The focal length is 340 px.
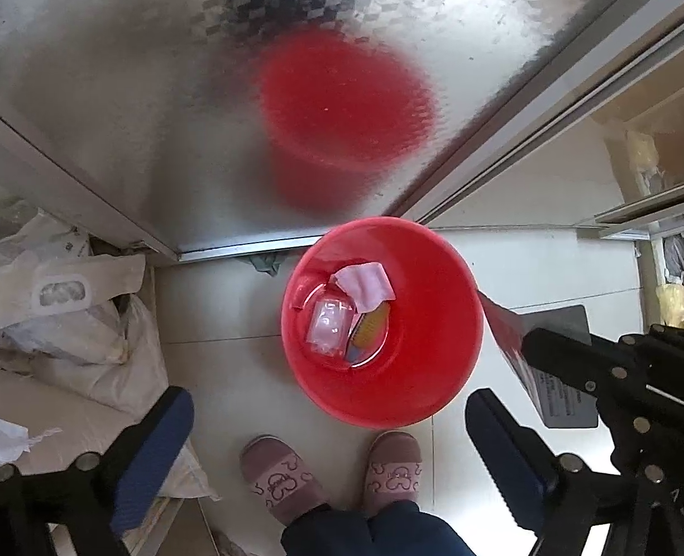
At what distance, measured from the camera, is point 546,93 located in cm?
15.4

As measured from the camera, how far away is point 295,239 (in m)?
0.482

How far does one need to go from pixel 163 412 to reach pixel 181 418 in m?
0.011

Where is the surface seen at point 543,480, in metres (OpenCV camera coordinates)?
(0.050, 0.049, 0.062)

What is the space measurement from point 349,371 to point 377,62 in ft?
1.410

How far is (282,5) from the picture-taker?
100 mm

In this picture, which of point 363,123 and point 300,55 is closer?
point 300,55

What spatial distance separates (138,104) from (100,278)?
0.771 feet

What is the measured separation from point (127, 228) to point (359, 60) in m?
0.268

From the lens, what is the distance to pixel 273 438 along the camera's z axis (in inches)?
19.42

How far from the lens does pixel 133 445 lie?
2.77 inches

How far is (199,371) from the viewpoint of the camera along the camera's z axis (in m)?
0.494

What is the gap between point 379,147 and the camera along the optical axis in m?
0.246

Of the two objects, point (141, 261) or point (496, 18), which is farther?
point (141, 261)

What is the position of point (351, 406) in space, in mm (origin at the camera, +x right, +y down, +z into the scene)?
(12, 143, 363)

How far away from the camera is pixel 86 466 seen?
0.059m

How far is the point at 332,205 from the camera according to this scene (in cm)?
37.4

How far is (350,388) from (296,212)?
0.243 meters

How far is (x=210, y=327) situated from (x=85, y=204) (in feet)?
1.077

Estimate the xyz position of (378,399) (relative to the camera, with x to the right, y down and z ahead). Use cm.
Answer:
(4.7, 15.0, 40.4)

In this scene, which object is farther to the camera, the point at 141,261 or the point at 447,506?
the point at 447,506

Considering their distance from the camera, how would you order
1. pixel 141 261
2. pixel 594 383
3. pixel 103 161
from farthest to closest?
pixel 141 261 → pixel 103 161 → pixel 594 383

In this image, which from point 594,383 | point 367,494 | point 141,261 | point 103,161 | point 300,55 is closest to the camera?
point 594,383
